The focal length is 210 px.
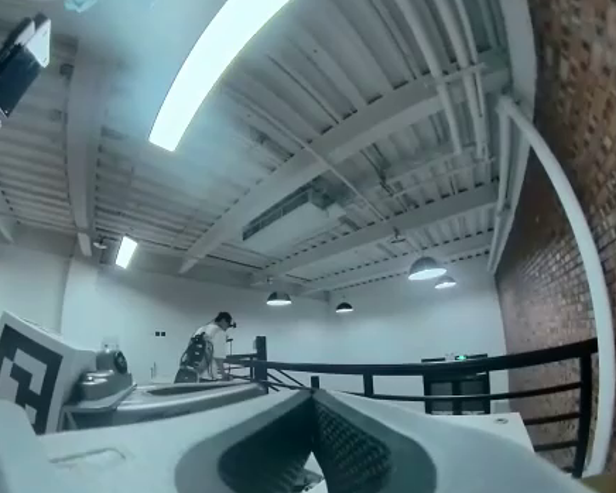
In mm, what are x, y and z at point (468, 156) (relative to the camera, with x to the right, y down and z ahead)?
(1747, -1071, 2011)

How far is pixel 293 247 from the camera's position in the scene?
169.04 inches

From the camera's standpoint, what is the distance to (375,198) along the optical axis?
2749mm

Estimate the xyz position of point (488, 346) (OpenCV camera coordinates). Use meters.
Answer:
(4.676, 2.407, 4.091)

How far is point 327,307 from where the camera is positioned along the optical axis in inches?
253.15

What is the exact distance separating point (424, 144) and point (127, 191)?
3.546 metres

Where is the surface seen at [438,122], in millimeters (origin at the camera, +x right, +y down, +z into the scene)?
(1217, -1234, 1769)

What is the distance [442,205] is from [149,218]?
4392 mm

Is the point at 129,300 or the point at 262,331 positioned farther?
the point at 262,331

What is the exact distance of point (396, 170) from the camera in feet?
7.346

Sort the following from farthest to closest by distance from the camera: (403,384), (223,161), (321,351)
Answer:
(321,351) > (403,384) > (223,161)

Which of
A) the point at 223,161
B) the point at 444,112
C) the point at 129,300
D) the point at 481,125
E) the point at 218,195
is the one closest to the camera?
the point at 481,125

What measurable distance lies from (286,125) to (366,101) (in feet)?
2.387

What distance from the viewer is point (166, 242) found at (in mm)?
3672

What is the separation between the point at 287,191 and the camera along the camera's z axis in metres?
2.294

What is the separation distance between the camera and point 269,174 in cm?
245.7

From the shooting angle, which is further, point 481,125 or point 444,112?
point 444,112

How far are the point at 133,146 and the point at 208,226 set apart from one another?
1.736 metres

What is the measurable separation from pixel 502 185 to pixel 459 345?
185.01 inches

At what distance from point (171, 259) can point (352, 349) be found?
5.685m

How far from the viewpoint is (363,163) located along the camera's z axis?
2.335 m

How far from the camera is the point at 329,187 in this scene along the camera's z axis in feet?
8.810

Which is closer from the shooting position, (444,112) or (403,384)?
(444,112)
